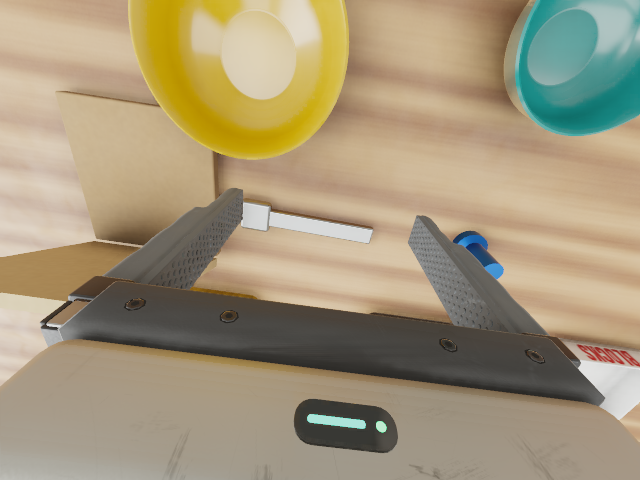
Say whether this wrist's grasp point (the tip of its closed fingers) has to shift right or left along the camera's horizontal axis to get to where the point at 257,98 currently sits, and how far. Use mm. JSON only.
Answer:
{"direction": "left", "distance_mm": 58}

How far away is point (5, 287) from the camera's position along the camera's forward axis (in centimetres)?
15.9

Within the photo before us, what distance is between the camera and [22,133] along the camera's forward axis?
0.26m

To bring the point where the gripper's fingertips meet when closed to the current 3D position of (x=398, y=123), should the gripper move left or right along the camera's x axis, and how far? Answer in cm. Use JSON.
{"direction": "right", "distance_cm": 6.1}

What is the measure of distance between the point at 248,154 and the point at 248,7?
10.6 centimetres

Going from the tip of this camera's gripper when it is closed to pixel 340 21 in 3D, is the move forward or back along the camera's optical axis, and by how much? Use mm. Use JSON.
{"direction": "back", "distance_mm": 42}

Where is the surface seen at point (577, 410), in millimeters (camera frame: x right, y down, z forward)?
(57, 38, 60)

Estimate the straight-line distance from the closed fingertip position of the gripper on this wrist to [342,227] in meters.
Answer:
0.07

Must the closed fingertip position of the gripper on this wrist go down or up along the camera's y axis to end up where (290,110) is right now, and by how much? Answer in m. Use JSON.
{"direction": "up", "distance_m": 0.088}

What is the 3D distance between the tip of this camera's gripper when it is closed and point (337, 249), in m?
0.10

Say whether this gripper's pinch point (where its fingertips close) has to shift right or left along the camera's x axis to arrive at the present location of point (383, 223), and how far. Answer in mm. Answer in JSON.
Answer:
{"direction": "right", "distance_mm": 59}

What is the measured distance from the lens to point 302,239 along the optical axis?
294 mm

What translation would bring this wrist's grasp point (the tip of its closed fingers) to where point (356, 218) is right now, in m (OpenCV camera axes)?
(0.031, -0.004, 0.072)

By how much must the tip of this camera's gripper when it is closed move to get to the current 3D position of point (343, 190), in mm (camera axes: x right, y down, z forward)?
(16, -31, 59)

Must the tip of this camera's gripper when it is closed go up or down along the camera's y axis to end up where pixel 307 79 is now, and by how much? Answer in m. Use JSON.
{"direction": "up", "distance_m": 0.107}

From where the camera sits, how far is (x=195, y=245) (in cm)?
13.0

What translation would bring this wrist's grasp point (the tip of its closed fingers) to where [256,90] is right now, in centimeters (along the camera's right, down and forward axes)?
(-5.8, -10.5, 1.6)

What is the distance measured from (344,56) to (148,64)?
0.13 m

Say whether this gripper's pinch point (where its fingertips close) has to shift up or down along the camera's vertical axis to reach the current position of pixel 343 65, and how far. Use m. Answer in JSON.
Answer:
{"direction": "up", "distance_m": 0.092}
